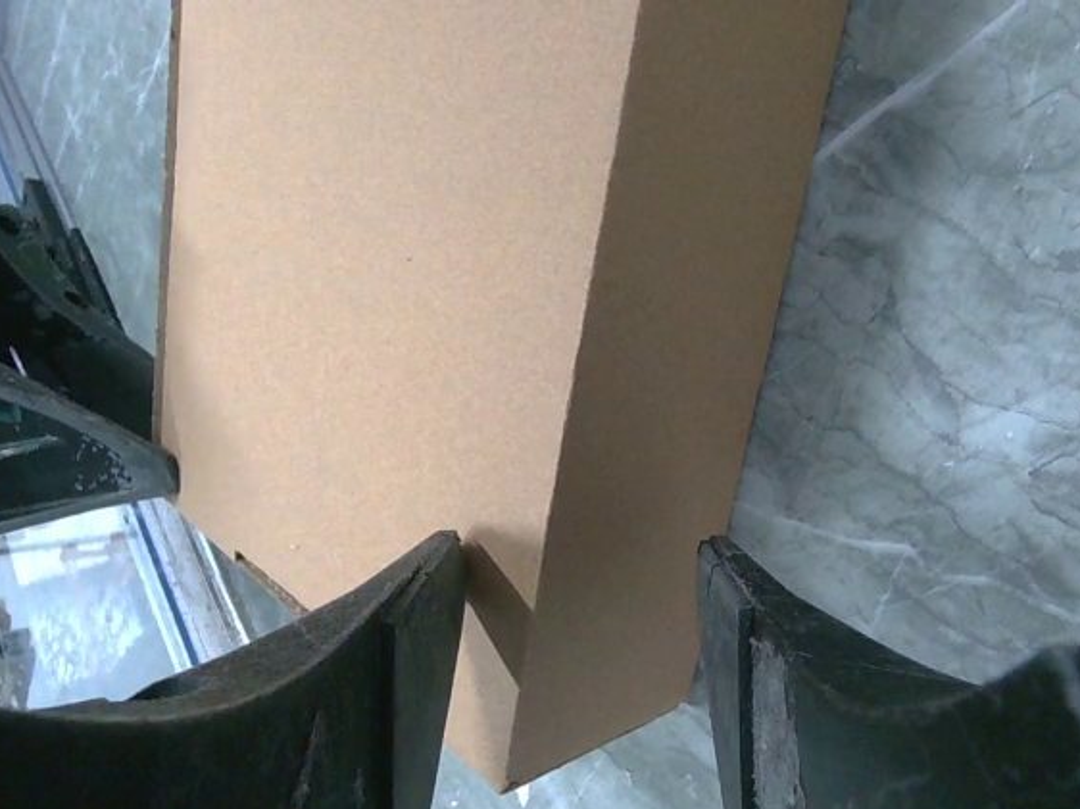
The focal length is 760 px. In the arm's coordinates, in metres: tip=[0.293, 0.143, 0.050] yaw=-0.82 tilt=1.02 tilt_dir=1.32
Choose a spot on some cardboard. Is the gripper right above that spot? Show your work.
Cardboard: at (479, 239)
Going straight down, the gripper lands at: (596, 541)
Gap right in the image ≈ -0.013 m
Gap up in the image ≈ 0.057 m
Image right, in the arm's axes = (cos(yaw), sin(yaw)) = (cos(-0.82), sin(-0.82)) = (0.682, -0.731)
Image up, in the arm's axes = (-sin(yaw), cos(yaw)) = (0.731, 0.682)
Move = gap right * image right + gap up * image up = -0.013 * (0.682, -0.731) + 0.057 * (0.731, 0.682) = (0.033, 0.048) m
New position = tip + move = (0.293, 0.143) + (0.033, 0.048) = (0.326, 0.191) m
Distance to move = sqrt(0.033^2 + 0.048^2) = 0.058 m
Lined up (within 0.02 m)? 0.058 >= 0.02, so no
